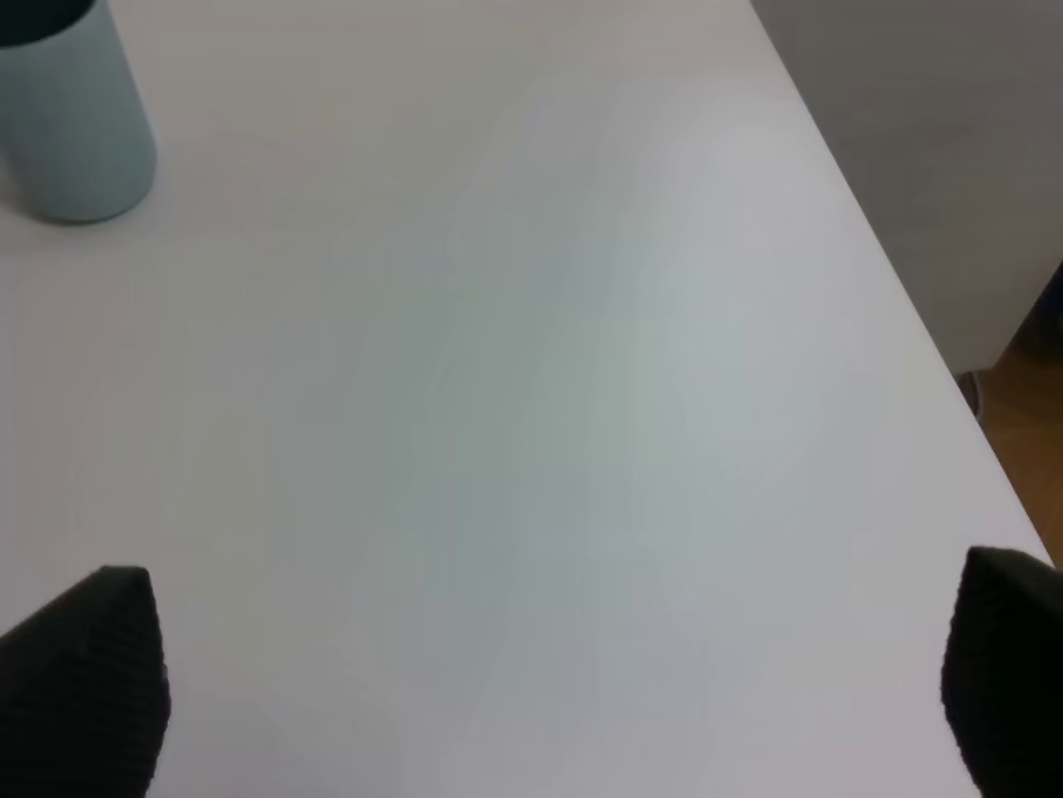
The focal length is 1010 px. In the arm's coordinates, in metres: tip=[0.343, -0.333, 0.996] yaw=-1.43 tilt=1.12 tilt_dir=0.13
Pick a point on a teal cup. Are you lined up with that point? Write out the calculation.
Teal cup: pixel (73, 118)
Where the gripper would land if lowered vertically: below the picture
Gap right in the picture: about -0.178 m
Gap up in the picture: about 0.309 m
Picture right, in the arm's axes = (cos(yaw), sin(yaw)) = (cos(-1.43), sin(-1.43)) = (0.140, -0.990)
Picture up, in the arm's axes = (-sin(yaw), cos(yaw)) = (0.990, 0.140)
Move = gap right * picture right + gap up * picture up = -0.178 * (0.140, -0.990) + 0.309 * (0.990, 0.140) = (0.281, 0.219) m
New position = tip + move = (0.343, -0.333) + (0.281, 0.219) = (0.624, -0.114) m
Distance to move = sqrt(0.281^2 + 0.219^2) = 0.356 m
Lined up (within 0.02 m)? 0.356 >= 0.02, so no
